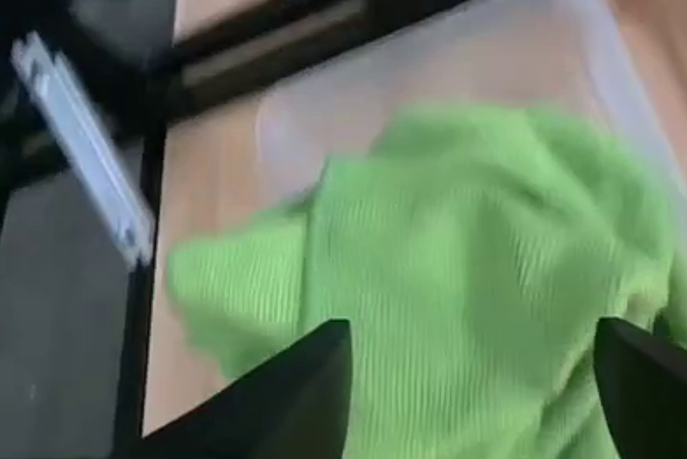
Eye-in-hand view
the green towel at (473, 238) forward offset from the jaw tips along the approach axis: 88mm
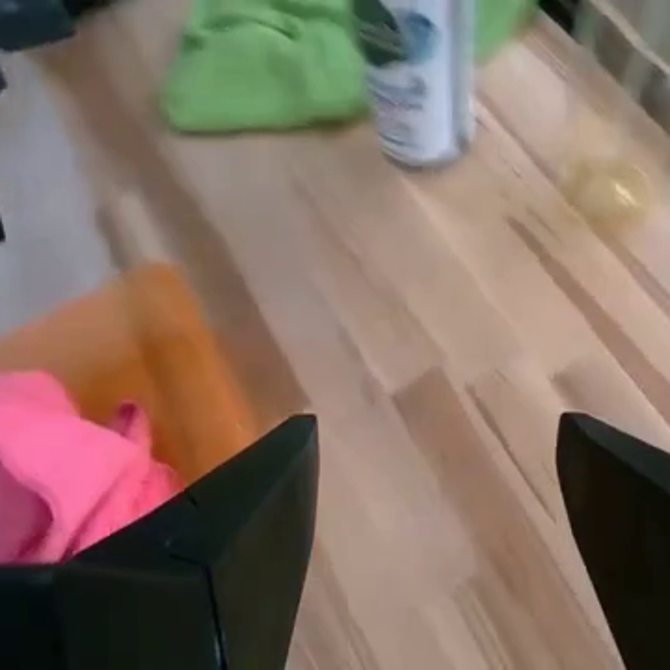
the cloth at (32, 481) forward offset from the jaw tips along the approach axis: 154mm
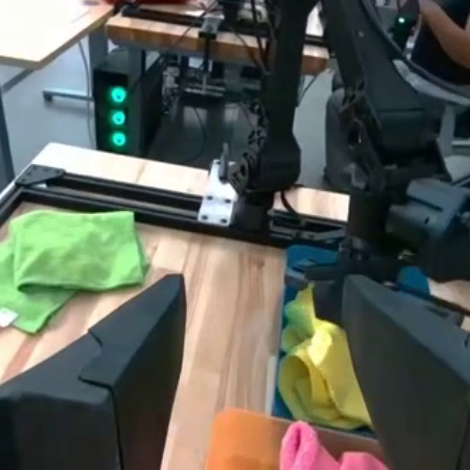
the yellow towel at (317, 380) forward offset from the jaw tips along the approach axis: 283mm
